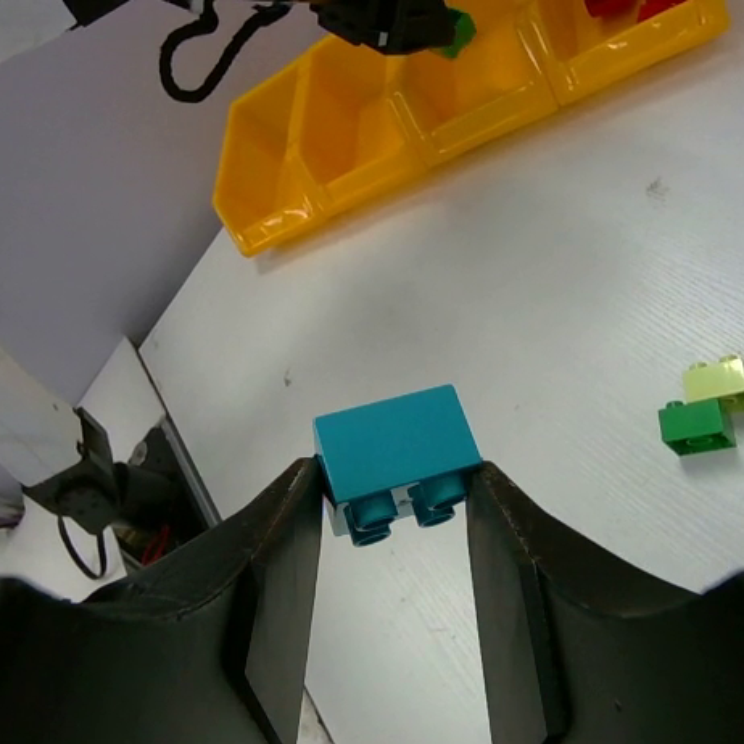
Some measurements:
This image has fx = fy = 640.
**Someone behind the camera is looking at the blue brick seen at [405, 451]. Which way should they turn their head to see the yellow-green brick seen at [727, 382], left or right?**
right

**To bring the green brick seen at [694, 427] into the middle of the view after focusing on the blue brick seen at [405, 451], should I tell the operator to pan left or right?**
right

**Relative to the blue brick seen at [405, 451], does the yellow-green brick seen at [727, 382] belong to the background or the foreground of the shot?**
the background

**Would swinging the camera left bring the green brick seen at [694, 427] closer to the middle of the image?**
no

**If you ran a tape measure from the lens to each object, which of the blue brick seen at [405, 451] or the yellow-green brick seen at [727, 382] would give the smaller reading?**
the blue brick

